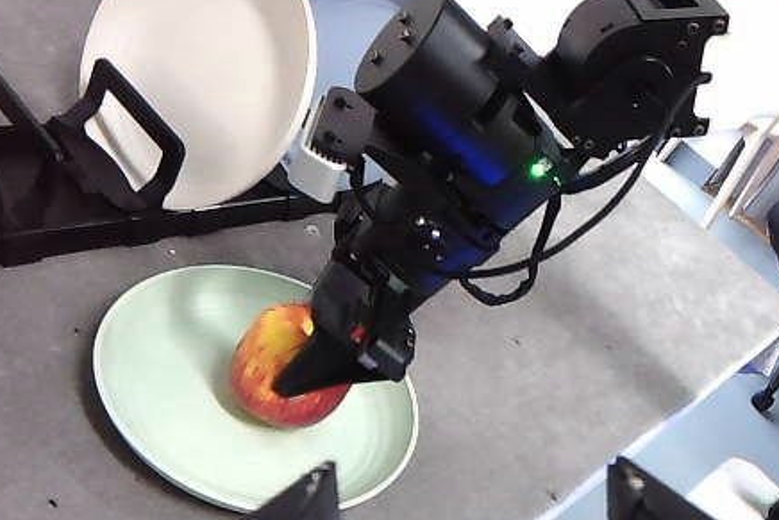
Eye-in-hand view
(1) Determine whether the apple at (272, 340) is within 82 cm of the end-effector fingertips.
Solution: Yes
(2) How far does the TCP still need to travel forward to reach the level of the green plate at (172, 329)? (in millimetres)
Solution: Approx. 364 mm
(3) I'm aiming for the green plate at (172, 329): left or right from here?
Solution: Left
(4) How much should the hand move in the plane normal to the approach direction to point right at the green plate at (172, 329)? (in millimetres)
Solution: Left: 190 mm and down: 112 mm
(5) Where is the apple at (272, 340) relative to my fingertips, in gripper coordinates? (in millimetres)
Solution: Left: 113 mm, down: 96 mm and forward: 307 mm
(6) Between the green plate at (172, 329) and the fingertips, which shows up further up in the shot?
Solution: The green plate at (172, 329)
